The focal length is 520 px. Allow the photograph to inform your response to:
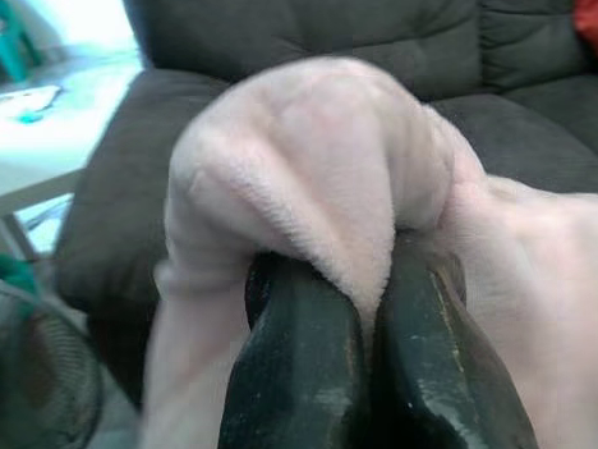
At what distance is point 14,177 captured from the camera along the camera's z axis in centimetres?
115.0

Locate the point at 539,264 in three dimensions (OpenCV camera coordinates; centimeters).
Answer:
(5.4, 0.9, 11.3)

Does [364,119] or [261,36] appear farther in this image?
[261,36]

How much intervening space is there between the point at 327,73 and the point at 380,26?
94.6 cm

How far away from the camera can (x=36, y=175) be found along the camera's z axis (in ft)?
3.756

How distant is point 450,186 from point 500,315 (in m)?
0.028

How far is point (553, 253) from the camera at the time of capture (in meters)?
0.117

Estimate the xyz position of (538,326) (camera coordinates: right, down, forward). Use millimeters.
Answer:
(48, 20, 101)

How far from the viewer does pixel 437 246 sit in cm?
8.8

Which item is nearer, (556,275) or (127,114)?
(556,275)

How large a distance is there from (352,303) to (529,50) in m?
1.111

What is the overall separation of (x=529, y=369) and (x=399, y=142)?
0.167ft

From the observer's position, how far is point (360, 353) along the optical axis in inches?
2.47

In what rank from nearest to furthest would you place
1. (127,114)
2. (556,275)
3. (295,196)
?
1. (295,196)
2. (556,275)
3. (127,114)

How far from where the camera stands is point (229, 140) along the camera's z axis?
8.1cm

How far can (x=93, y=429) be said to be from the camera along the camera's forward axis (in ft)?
2.178

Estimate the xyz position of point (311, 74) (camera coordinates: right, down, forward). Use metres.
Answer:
(0.002, -0.026, 0.088)

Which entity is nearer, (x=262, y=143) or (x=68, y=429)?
(x=262, y=143)

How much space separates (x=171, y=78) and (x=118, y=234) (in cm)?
47.9

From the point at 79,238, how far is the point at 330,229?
50.8 cm

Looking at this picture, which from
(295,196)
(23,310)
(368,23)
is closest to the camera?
(295,196)

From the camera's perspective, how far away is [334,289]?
0.069 m

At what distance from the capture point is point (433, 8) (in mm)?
972
